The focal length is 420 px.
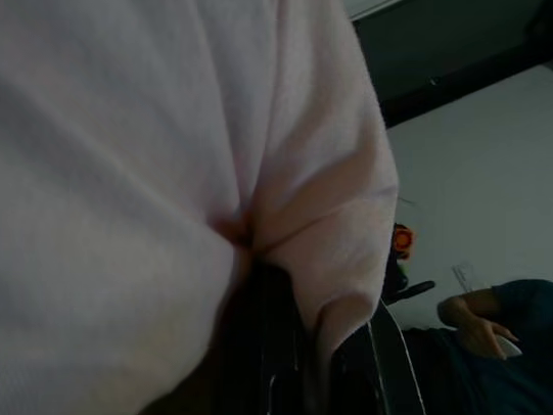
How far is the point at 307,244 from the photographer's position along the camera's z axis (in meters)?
0.077

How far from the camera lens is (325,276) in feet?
0.249

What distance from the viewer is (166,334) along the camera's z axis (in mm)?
71

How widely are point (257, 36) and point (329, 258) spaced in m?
0.041

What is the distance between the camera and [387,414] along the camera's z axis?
0.204 feet

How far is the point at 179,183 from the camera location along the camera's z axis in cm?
7.4

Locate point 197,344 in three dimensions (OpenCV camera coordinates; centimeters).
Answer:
(-1.4, 2.5, 7.5)

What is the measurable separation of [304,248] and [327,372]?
0.022 meters

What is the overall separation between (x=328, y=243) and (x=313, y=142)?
0.022 metres

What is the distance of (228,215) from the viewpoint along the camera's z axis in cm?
8.4

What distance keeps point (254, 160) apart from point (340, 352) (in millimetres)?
39

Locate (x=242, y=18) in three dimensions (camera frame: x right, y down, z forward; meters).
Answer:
(-0.005, -0.030, 0.066)

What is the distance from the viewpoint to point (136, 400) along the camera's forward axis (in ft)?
0.208

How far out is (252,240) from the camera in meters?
0.081

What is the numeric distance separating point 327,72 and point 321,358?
0.056 m

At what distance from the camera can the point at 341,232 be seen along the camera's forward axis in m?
0.080

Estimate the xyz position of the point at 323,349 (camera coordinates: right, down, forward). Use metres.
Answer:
(0.008, 0.024, 0.073)
